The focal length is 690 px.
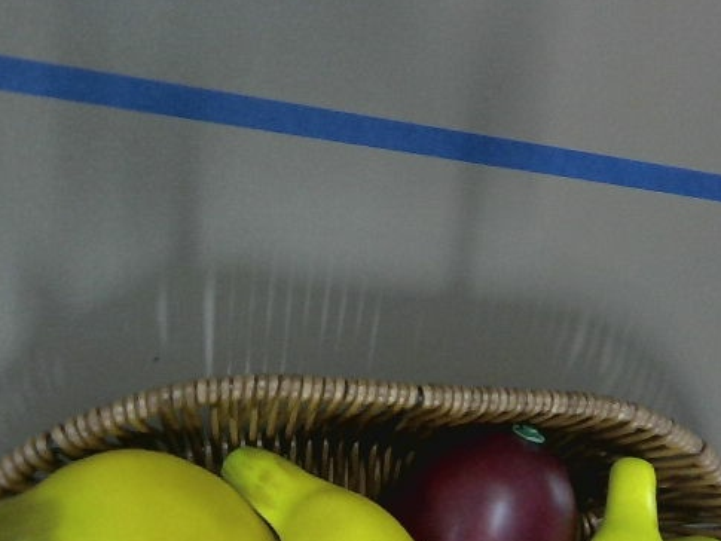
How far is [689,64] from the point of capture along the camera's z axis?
0.840 ft

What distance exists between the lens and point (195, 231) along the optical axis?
0.713 ft

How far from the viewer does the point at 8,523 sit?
0.150m

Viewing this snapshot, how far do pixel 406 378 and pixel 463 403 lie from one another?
0.146ft

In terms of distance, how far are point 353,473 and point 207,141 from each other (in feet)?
0.413

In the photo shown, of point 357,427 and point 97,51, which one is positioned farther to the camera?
point 357,427

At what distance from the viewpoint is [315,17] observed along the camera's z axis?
0.215 meters

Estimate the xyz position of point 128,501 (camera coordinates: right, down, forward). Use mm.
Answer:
(-59, 58, 171)

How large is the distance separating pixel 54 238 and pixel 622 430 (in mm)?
190

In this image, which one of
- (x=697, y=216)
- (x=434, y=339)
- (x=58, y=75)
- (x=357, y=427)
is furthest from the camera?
(x=697, y=216)

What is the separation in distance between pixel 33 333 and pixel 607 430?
0.614ft

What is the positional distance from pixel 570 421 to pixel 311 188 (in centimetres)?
11.2

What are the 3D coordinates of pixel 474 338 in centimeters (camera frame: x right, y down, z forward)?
(4.2, 2.5, 25.4)

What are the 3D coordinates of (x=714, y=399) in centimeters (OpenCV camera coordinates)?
(14.5, 5.3, 29.1)

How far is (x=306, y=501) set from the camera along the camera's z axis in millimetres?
191

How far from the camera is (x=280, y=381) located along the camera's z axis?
19.1 cm

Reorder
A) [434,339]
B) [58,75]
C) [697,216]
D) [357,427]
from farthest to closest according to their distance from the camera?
[697,216] > [434,339] > [357,427] > [58,75]

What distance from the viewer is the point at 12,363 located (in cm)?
20.9

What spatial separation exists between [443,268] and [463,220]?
1.8 cm

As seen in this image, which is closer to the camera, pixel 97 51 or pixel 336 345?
pixel 97 51

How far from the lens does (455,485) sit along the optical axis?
0.686 ft

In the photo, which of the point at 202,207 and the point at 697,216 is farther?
the point at 697,216

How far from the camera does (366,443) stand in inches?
9.43
